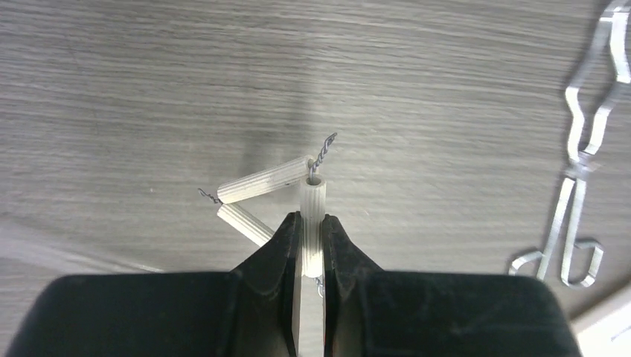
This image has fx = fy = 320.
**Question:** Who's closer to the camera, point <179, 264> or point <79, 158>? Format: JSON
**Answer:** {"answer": "point <79, 158>"}

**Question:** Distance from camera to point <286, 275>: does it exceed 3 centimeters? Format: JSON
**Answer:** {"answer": true}

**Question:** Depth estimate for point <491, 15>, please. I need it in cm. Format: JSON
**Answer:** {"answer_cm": 17}

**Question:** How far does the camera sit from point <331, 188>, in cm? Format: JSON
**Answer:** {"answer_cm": 20}

